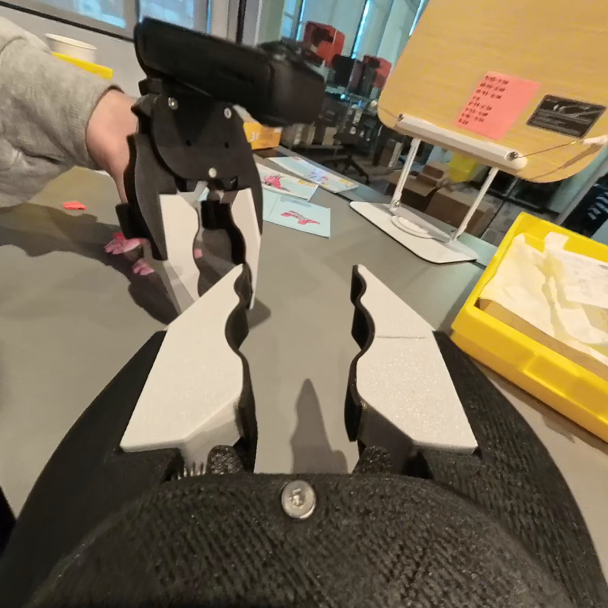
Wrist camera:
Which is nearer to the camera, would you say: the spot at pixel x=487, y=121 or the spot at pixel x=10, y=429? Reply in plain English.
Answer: The spot at pixel x=10, y=429 is the nearer one.
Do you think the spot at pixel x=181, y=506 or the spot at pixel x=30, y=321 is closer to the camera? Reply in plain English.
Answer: Pretty sure it's the spot at pixel x=181, y=506.
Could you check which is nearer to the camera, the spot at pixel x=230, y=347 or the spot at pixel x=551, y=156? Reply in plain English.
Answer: The spot at pixel x=230, y=347 is the nearer one.
